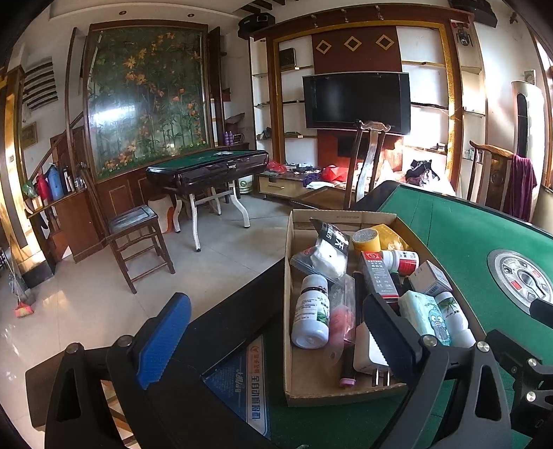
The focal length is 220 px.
The depth of the spot at (177,245) is 1.90m.
Of the spot at (197,260) and the spot at (282,198), the lower depth value goes to the spot at (197,260).
Straight-line distance, the spot at (274,150) to the spot at (182,180): 1.83m.
Measured in 3D, the distance from the spot at (175,286) to the spot at (282,198) is 1.66m.
The distance between the lens and the spot at (258,102) is 2.70m.
For the spot at (274,150) versus the spot at (182,180), the deeper object is the spot at (274,150).
The distance from the camera to the spot at (175,286) comes out to 1.38m.
